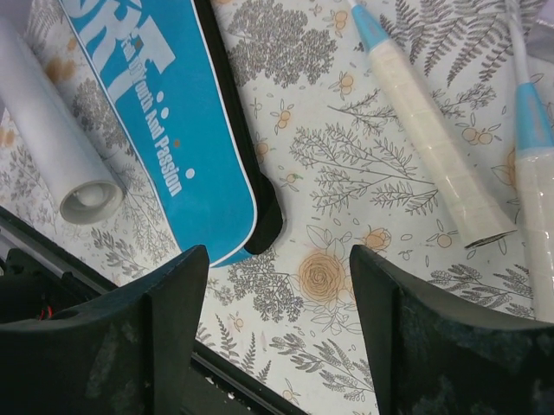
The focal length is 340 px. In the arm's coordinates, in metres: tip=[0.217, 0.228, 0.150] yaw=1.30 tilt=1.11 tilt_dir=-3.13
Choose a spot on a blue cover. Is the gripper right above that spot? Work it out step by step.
Blue cover: at (144, 47)
Going straight down, the gripper lands at: (362, 260)
Error right in the image ≈ -0.230 m
Error up in the image ≈ 0.245 m
Image right, in the arm's axes = (cos(yaw), sin(yaw)) = (cos(1.30), sin(1.30)) = (0.267, 0.964)
Image up, in the arm's axes = (-sin(yaw), cos(yaw)) = (-0.964, 0.267)
Move = error right · image right + error up · image up = -0.230 · (0.267, 0.964) + 0.245 · (-0.964, 0.267) = (-0.298, -0.156) m
New position = tip + move = (0.217, 0.228) + (-0.298, -0.156) = (-0.081, 0.072) m
Distance to move = √((-0.298)² + (-0.156)²) = 0.336 m
Lined up (within 0.02 m)? 0.336 ≥ 0.02, so no
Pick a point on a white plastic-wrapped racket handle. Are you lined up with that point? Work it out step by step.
White plastic-wrapped racket handle: at (481, 222)
Going straight down, the gripper lands at: (362, 260)
Error right in the image ≈ 0.082 m
Error up in the image ≈ 0.021 m
Image right, in the arm's axes = (cos(yaw), sin(yaw)) = (cos(1.30), sin(1.30)) = (0.267, 0.964)
Image up, in the arm's axes = (-sin(yaw), cos(yaw)) = (-0.964, 0.267)
Move = error right · image right + error up · image up = 0.082 · (0.267, 0.964) + 0.021 · (-0.964, 0.267) = (0.002, 0.085) m
New position = tip + move = (0.217, 0.228) + (0.002, 0.085) = (0.219, 0.313) m
Distance to move = √(0.002² + 0.085²) = 0.085 m
Lined up (within 0.02 m)? 0.085 ≥ 0.02, so no
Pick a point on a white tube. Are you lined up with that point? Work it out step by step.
White tube: at (87, 194)
Going straight down, the gripper lands at: (362, 260)
Error right in the image ≈ -0.291 m
Error up in the image ≈ 0.077 m
Image right, in the arm's axes = (cos(yaw), sin(yaw)) = (cos(1.30), sin(1.30)) = (0.267, 0.964)
Image up, in the arm's axes = (-sin(yaw), cos(yaw)) = (-0.964, 0.267)
Move = error right · image right + error up · image up = -0.291 · (0.267, 0.964) + 0.077 · (-0.964, 0.267) = (-0.152, -0.260) m
New position = tip + move = (0.217, 0.228) + (-0.152, -0.260) = (0.065, -0.032) m
Distance to move = √((-0.152)² + (-0.260)²) = 0.301 m
Lined up (within 0.02 m)? 0.301 ≥ 0.02, so no
